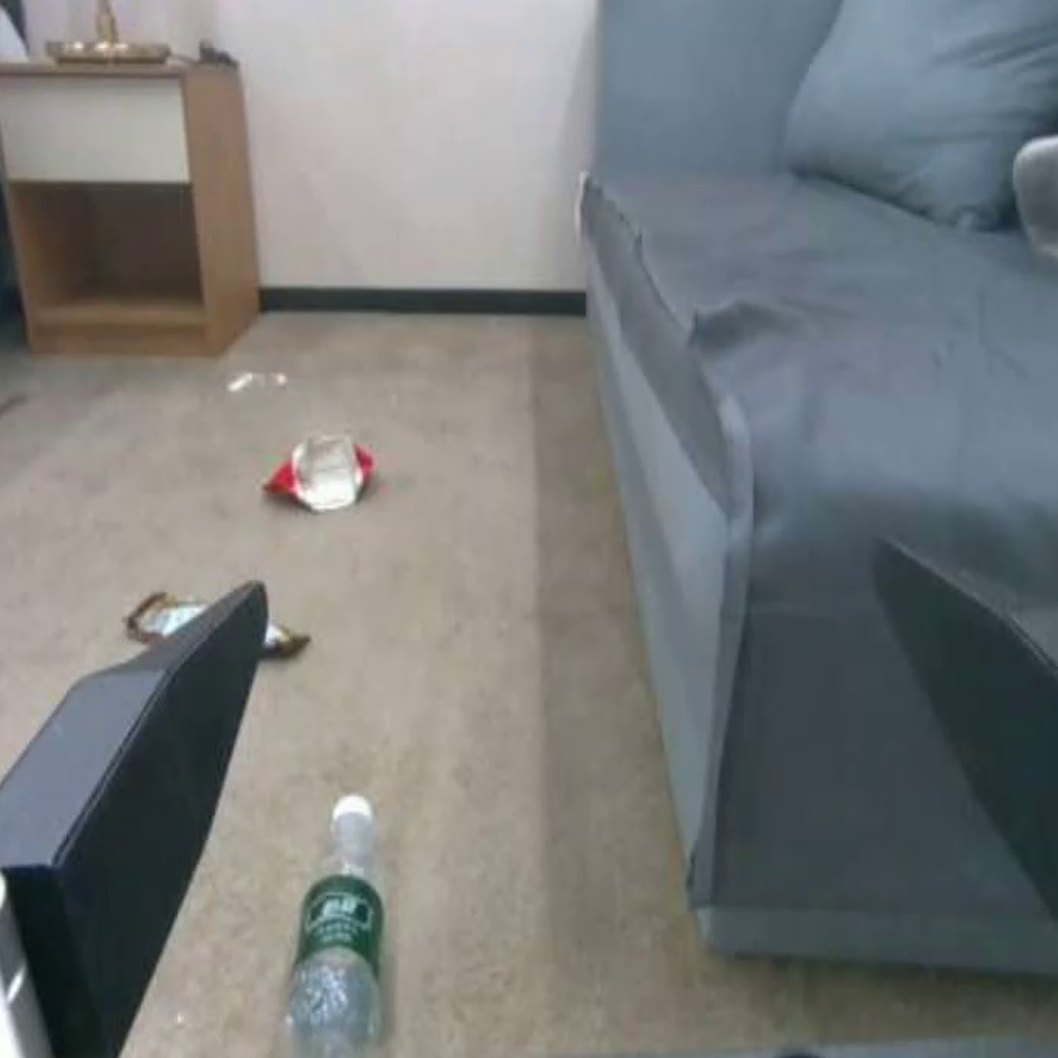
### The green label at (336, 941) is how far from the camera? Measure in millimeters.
480 mm

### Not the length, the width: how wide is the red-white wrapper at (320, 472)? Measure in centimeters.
11.1 cm

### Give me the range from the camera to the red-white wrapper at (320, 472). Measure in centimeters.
109.8 cm

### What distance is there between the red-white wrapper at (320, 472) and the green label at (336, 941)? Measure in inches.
26.9 in

